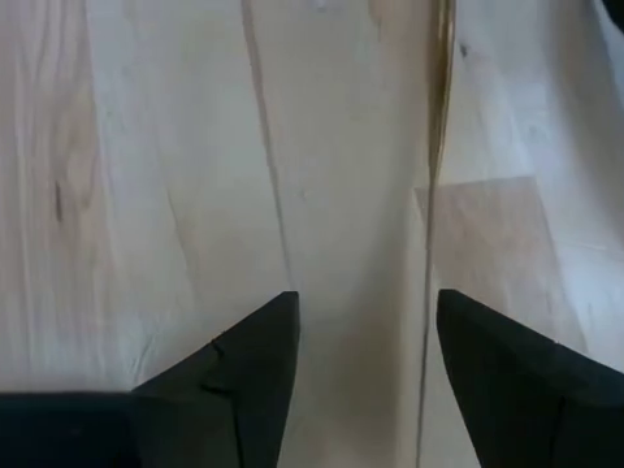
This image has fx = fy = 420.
Looking at the surface at x=514, y=174 and the surface at x=94, y=172, the one further back is the surface at x=514, y=174.
Looking at the surface at x=484, y=324 and the surface at x=399, y=29, the one further back is the surface at x=399, y=29.
Looking at the surface at x=524, y=259 and the surface at x=68, y=298, the one further back is the surface at x=524, y=259.
